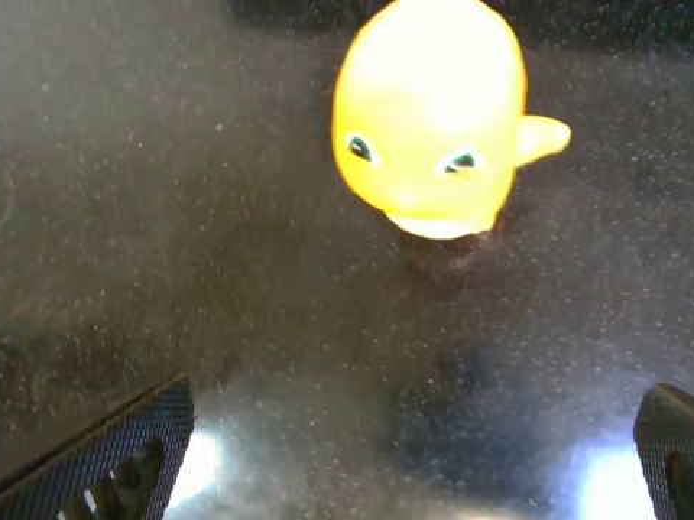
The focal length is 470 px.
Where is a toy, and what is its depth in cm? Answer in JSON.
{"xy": [430, 117], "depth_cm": 12.7}
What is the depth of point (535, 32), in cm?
27.6
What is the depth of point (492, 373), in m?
0.239
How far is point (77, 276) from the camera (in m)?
0.284
